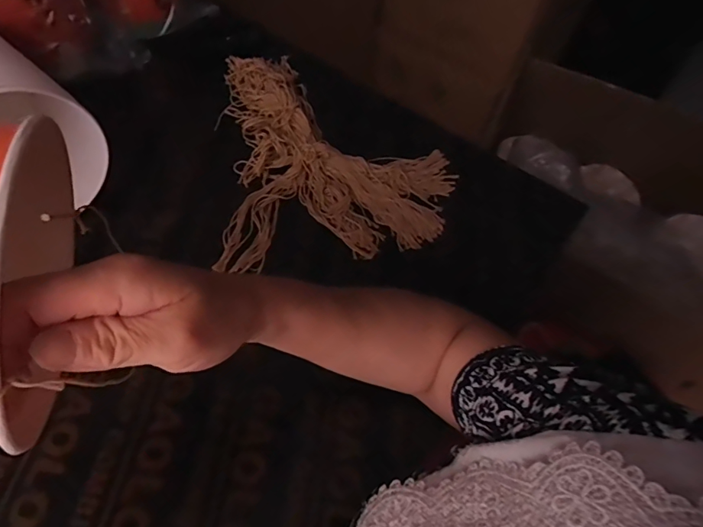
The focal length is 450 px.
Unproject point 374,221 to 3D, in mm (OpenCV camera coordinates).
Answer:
(28, -51, 543)

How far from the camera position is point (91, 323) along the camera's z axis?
194 mm

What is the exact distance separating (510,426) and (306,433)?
190 millimetres

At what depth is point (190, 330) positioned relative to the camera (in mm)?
204

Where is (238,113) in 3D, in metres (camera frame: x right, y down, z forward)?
(-0.157, -0.209, 0.628)

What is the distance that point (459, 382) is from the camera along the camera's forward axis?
33.6cm

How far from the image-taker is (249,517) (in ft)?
1.198

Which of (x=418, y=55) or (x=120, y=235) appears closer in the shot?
(x=120, y=235)

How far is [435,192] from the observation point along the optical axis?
0.569m

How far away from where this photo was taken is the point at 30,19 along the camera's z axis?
0.567 metres

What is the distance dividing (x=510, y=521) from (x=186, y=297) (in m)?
0.204

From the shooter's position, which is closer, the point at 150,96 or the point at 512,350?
the point at 512,350

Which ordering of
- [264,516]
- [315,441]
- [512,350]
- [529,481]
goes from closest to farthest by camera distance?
[529,481], [512,350], [264,516], [315,441]

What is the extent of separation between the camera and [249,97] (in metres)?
0.627

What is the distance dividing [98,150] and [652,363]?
943 mm

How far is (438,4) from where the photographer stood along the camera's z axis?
45.48 inches

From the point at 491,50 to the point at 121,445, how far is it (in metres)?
1.064

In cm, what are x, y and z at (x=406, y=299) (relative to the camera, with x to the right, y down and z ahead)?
(4.4, 2.8, 35.5)

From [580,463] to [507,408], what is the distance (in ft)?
0.218

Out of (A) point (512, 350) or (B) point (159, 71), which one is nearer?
(A) point (512, 350)

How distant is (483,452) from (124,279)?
234 mm

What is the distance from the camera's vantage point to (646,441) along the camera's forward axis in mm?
228

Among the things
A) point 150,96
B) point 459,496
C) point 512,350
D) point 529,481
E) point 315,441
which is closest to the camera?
point 529,481
